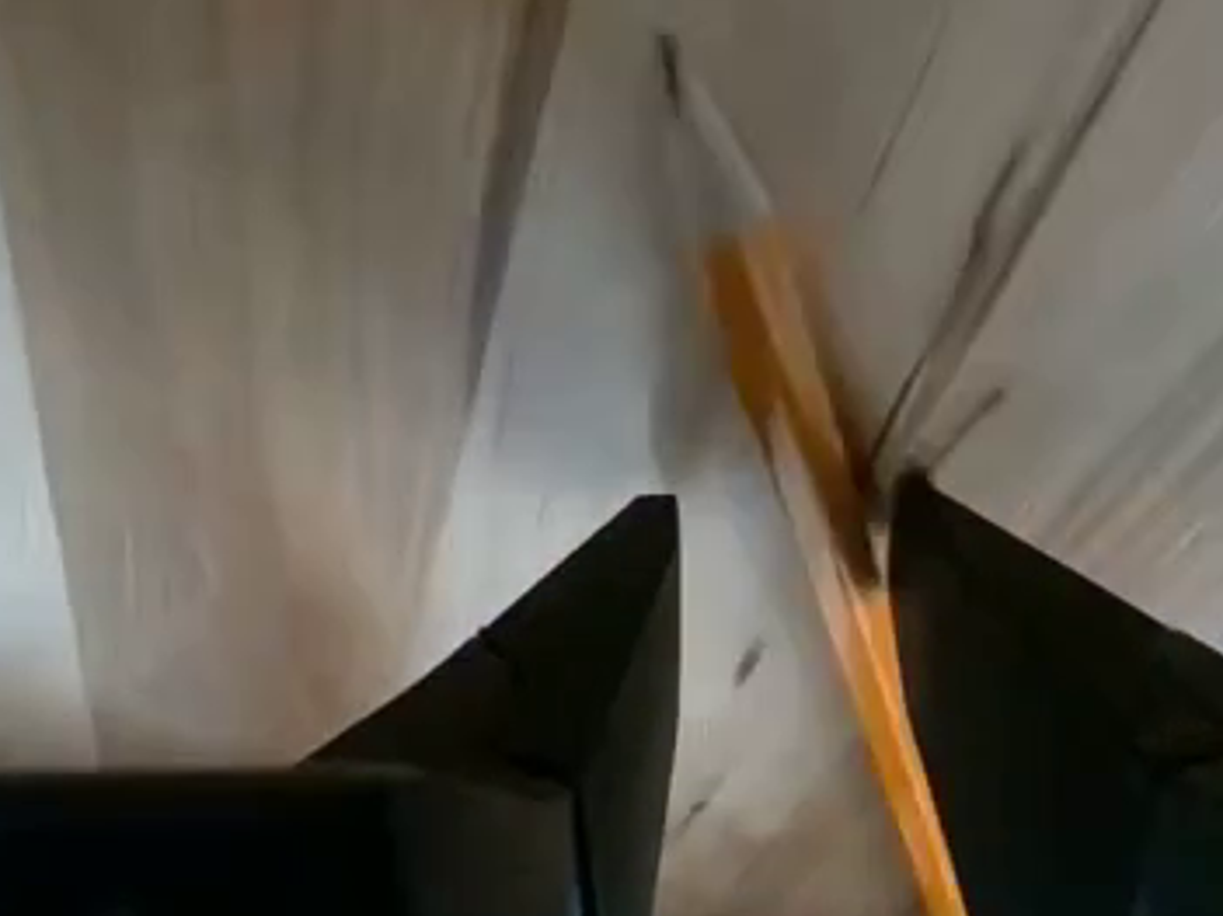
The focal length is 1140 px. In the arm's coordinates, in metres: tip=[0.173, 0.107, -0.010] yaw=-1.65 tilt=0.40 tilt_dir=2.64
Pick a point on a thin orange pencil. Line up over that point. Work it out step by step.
Thin orange pencil: at (761, 343)
Spot straight below the gripper: (807, 534)
Error right in the image: about -0.005 m
Error up in the image: about 0.024 m
Image right, in the arm's axes = (cos(yaw), sin(yaw)) = (cos(-1.65), sin(-1.65)) = (-0.079, -0.997)
Image up, in the arm's axes = (-sin(yaw), cos(yaw)) = (0.997, -0.079)
Move = error right * image right + error up * image up = -0.005 * (-0.079, -0.997) + 0.024 * (0.997, -0.079) = (0.024, 0.003) m
New position = tip + move = (0.173, 0.107) + (0.024, 0.003) = (0.197, 0.110) m
Length of the move = sqrt(0.024^2 + 0.003^2) = 0.024 m
Lined up before moving (within 0.02 m)? 0.024 >= 0.02, so no
